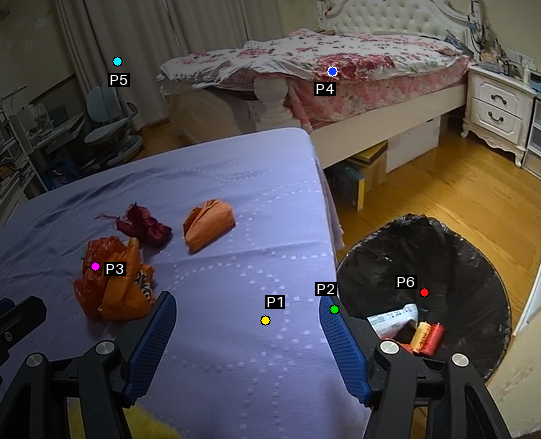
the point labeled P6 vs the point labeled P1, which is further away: Of the point labeled P6 and the point labeled P1, the camera is farther from the point labeled P6.
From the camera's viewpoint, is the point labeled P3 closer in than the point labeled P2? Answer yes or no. No
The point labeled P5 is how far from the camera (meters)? By my estimate, the point labeled P5 is 2.004 metres from the camera.
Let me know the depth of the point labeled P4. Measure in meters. The depth of the point labeled P4 is 0.700 metres.
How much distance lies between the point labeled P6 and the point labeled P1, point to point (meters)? The vector from the point labeled P6 to the point labeled P1 has a length of 0.322 metres.
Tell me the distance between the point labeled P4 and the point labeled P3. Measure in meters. Measured in 3D, the distance from the point labeled P4 to the point labeled P3 is 0.795 metres.
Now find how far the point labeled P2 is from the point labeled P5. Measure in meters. The distance of the point labeled P5 from the point labeled P2 is about 2.998 metres.
